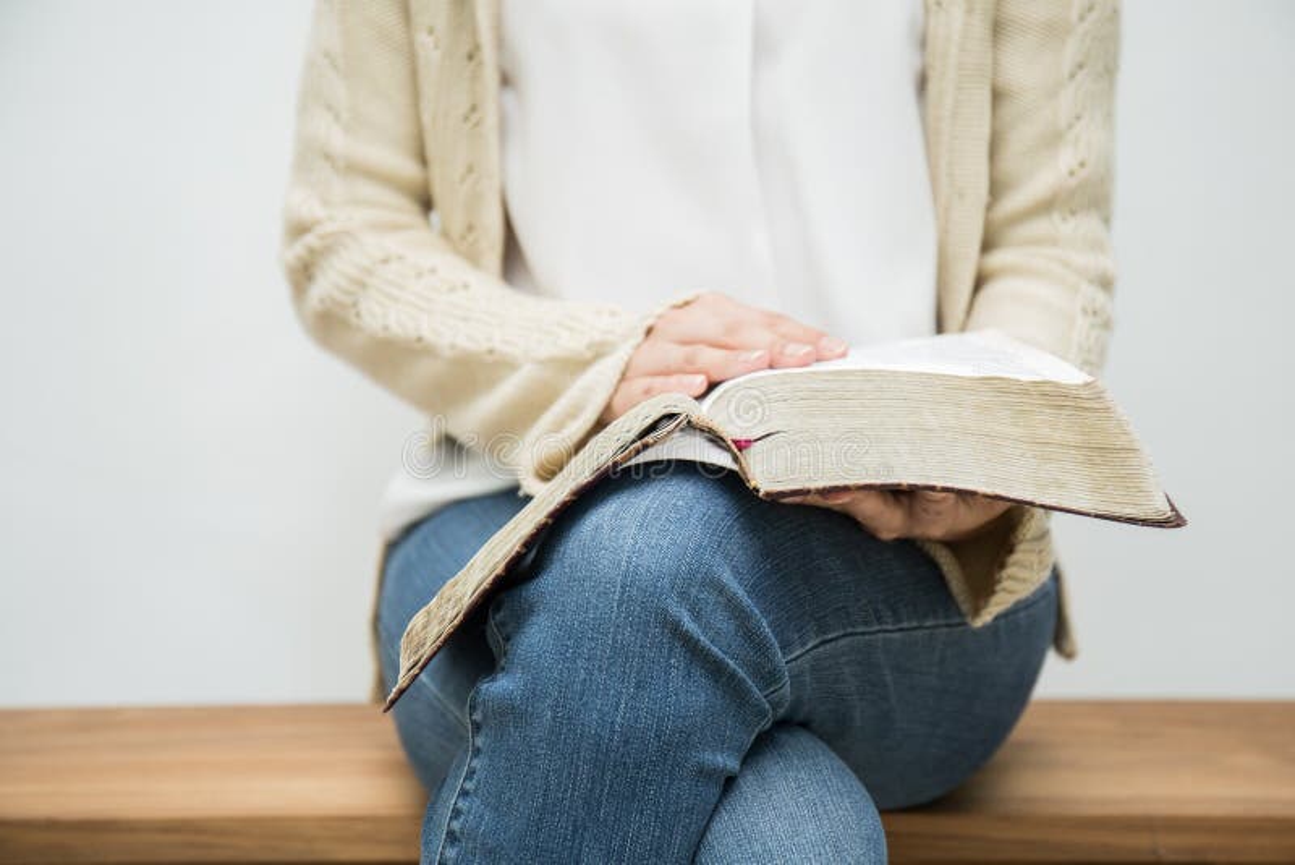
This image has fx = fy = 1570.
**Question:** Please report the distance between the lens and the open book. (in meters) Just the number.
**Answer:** 0.689

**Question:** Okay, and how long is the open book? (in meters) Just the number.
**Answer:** 0.330

